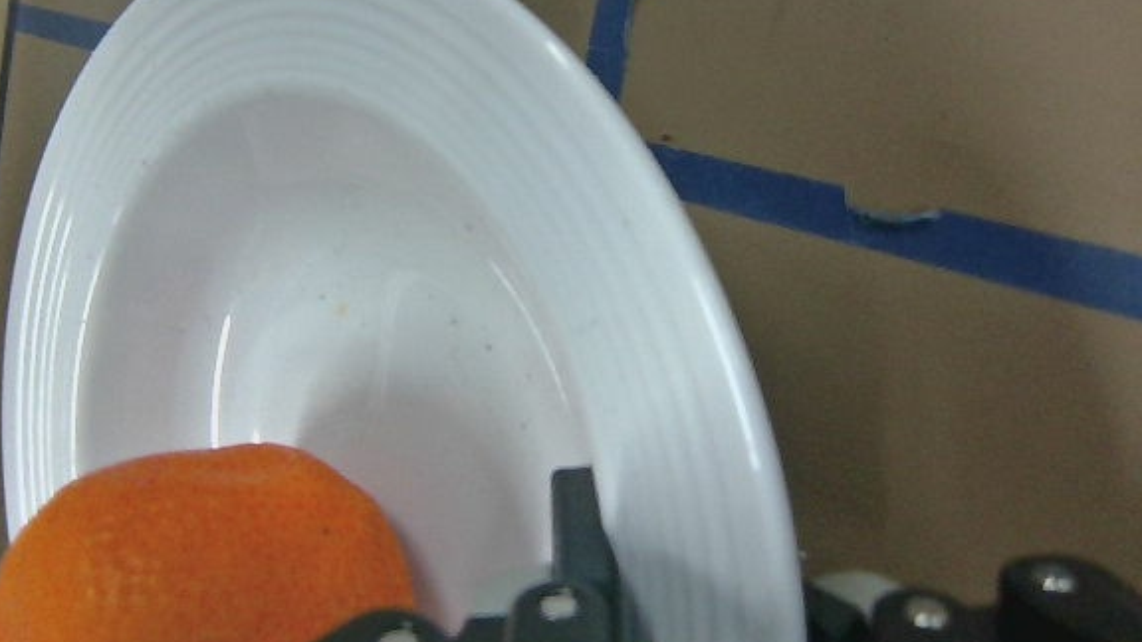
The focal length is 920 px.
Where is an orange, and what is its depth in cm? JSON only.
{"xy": [225, 557], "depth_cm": 16.1}
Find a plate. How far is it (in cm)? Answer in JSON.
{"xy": [347, 220], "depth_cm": 18.7}
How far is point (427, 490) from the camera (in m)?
0.185
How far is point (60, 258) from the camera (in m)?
0.223
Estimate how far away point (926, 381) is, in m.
0.158
